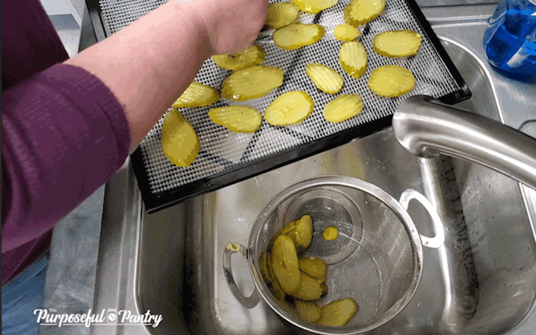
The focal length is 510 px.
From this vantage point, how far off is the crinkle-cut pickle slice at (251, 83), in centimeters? I'd say 60.6 centimeters.
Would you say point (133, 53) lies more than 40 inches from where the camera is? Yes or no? no
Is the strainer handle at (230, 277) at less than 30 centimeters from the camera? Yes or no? no
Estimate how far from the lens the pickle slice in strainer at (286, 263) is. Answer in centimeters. Depth: 61.1 centimeters.
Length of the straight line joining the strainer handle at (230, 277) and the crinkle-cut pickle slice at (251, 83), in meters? My estimate is 0.231 meters.
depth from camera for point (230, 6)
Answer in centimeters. It's roughly 56.6 centimeters from the lens.
